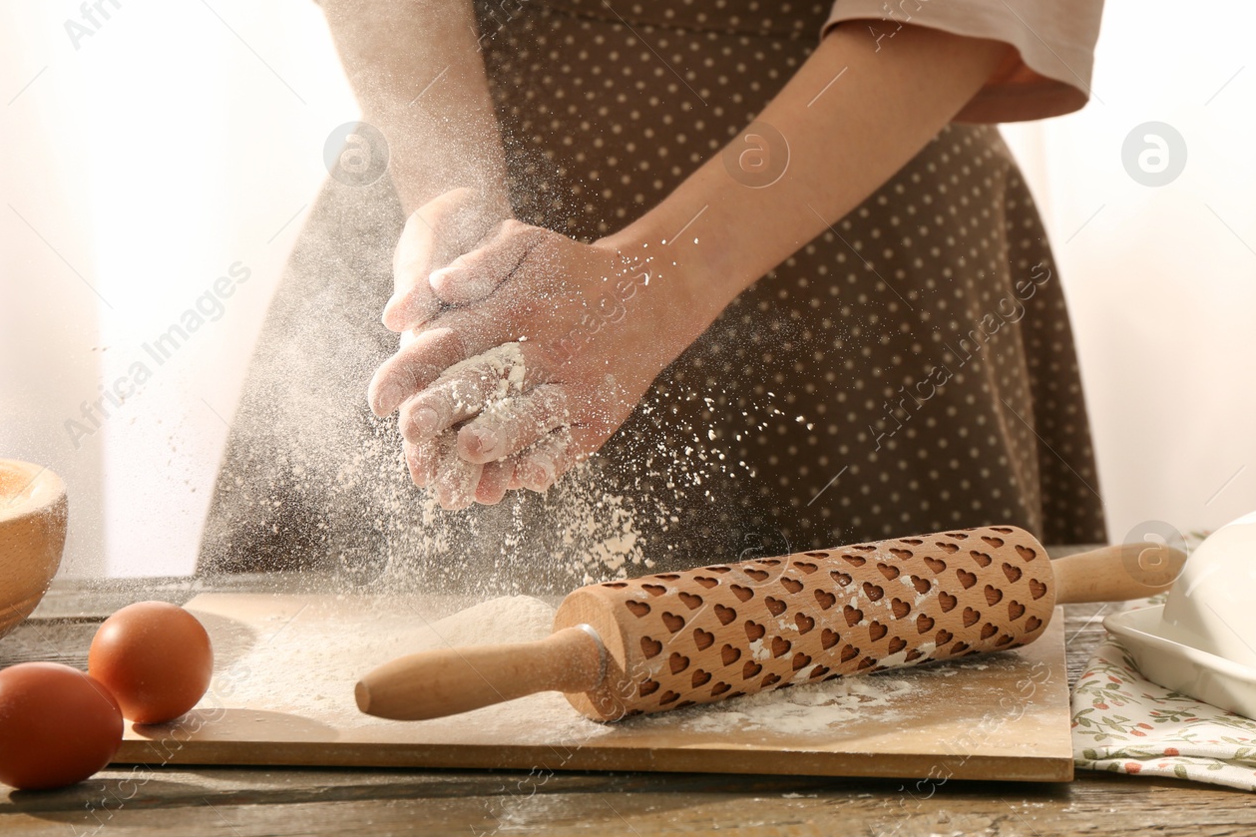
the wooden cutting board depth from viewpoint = 617 millimetres
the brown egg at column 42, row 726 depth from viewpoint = 576 millimetres
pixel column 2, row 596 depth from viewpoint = 683 millimetres
